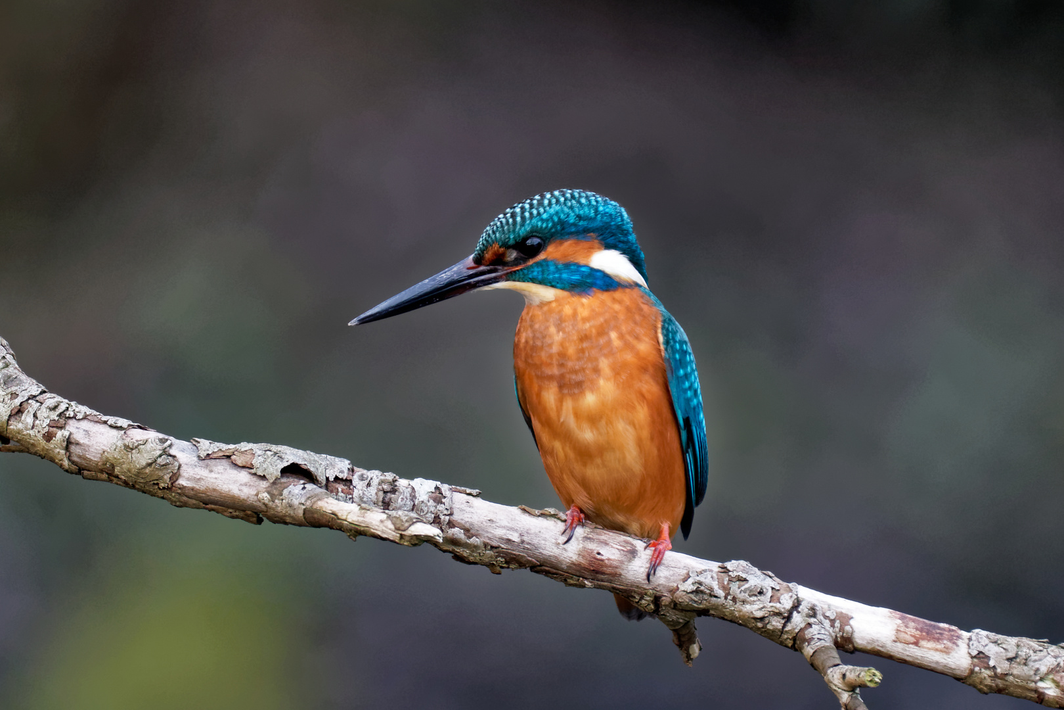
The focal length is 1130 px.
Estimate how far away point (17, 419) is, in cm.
26.9
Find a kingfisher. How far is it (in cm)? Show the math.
Location: (592, 365)
Opposite edges: (518, 202), (672, 547)
Span in pixels = √((672 − 518)² + (547 − 202)²) = 378 px
Physical span ≈ 10.5 cm
Depth = focal length × physical span / span in pixels = 1130 × 10.5 / 378 = 31.4 cm
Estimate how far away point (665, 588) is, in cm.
27.7
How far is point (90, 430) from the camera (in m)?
0.268
